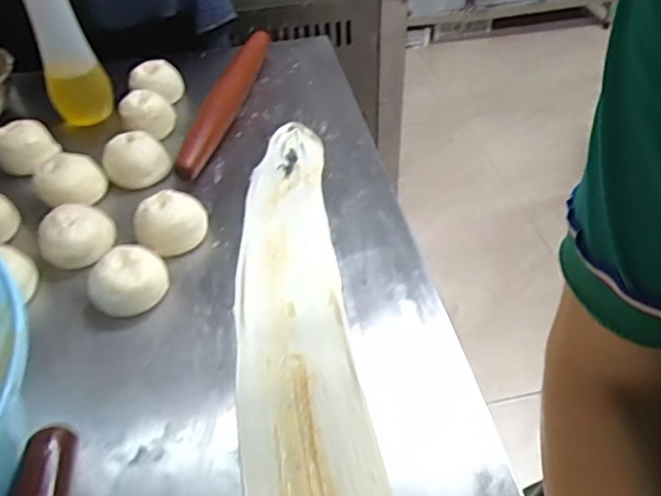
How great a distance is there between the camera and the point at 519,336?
157.2cm

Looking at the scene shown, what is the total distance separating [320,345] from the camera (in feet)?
1.78

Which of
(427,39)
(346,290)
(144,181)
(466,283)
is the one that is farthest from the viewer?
(427,39)

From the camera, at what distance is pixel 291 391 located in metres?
0.51

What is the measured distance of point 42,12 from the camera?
2.476ft

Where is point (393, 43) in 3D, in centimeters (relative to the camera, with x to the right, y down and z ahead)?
(12.2, -39.9, 111.7)

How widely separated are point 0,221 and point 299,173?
1.139ft

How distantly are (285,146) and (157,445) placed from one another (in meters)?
0.42

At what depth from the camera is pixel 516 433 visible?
139.0 centimetres

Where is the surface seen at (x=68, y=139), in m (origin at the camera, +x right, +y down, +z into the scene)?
(-0.382, -0.159, 0.843)

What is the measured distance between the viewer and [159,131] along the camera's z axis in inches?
31.19

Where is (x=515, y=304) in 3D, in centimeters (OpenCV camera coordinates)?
(53.6, 16.3, 165.2)

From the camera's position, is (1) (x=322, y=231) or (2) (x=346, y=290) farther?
(1) (x=322, y=231)

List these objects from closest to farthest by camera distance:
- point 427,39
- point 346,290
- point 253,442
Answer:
point 253,442
point 346,290
point 427,39

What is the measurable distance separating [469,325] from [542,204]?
0.61 m

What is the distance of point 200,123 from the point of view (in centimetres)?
77.7

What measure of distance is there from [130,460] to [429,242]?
4.689 ft

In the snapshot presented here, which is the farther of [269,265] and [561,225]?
[561,225]

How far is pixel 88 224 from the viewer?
62.5 cm

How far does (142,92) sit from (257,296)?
0.38 m

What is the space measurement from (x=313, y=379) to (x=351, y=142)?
0.37 meters

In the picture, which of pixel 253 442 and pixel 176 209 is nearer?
pixel 253 442

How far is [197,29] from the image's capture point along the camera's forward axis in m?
1.03
